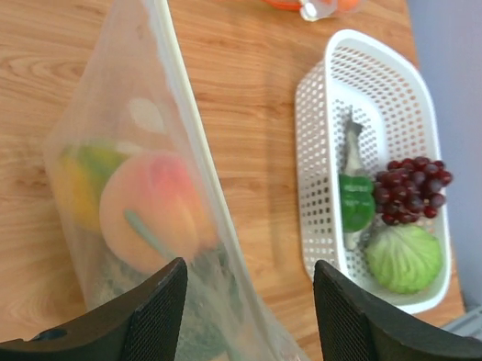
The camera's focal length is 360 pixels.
<question>Please say distance from gripper finger tip until the green pepper @ (357, 202).</question>
<answer>Approximately 27.2 cm</answer>
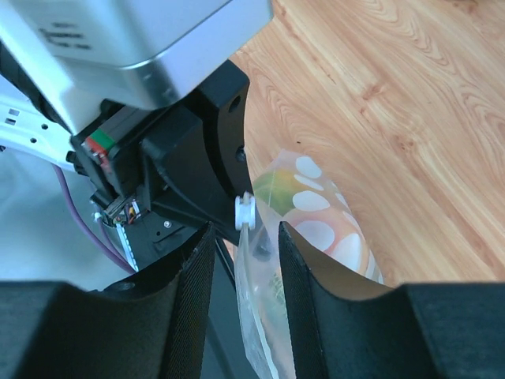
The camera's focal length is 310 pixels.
<question>Please say distance from gripper finger tip until the white zip slider @ (245, 204).</question>
<answer>Approximately 1.4 cm</answer>
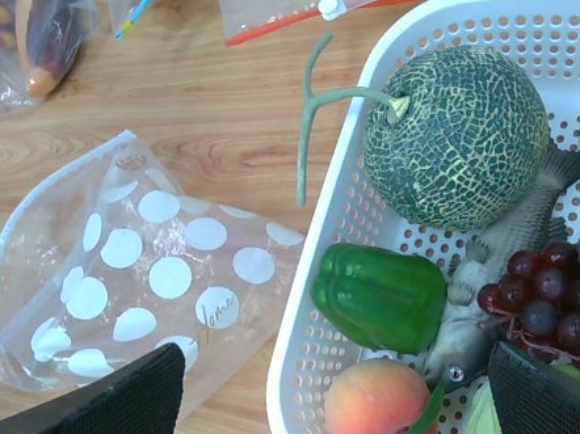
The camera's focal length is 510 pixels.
<question>Please say distance from gripper finger tip until the white basket @ (575, 33).</question>
<answer>Approximately 31.6 cm</answer>
